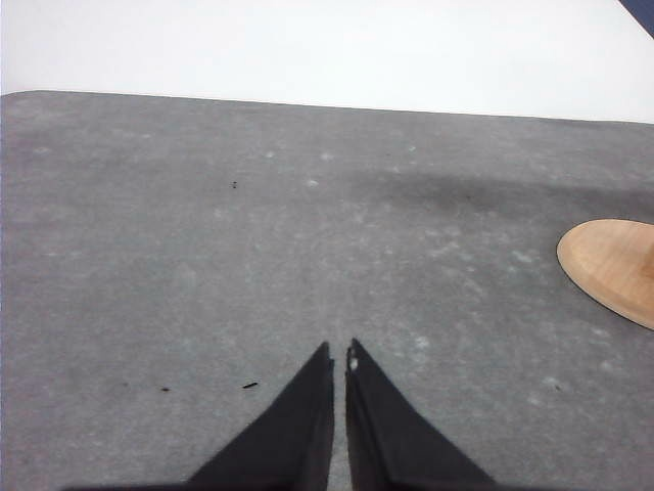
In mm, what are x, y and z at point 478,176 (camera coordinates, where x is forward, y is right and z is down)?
(521, 155, -77)

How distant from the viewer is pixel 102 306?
29.9 cm

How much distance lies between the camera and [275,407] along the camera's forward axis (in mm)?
90

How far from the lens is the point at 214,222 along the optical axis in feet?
1.297

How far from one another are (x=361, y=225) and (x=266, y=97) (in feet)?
1.209

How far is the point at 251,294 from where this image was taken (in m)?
0.320

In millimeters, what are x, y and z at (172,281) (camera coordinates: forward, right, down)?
(325, -117, 26)

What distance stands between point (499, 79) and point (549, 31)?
89 mm

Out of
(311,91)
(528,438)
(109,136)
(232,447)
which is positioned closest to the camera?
(232,447)

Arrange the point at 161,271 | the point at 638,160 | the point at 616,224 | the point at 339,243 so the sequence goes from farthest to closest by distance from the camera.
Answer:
the point at 638,160, the point at 616,224, the point at 339,243, the point at 161,271

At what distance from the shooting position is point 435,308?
1.057 feet

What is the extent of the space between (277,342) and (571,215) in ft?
1.082

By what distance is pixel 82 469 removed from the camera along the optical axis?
20.9cm

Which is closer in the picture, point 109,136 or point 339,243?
point 339,243

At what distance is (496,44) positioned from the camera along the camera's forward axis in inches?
26.44

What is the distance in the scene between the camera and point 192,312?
30.0cm

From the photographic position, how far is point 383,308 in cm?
31.8

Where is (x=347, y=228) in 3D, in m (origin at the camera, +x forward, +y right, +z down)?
(0.404, 0.007, -0.014)

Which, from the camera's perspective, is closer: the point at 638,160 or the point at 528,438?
the point at 528,438

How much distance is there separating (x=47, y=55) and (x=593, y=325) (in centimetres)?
73.1

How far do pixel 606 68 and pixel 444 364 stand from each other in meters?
0.638

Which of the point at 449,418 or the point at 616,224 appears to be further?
the point at 616,224

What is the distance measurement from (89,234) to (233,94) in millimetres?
387
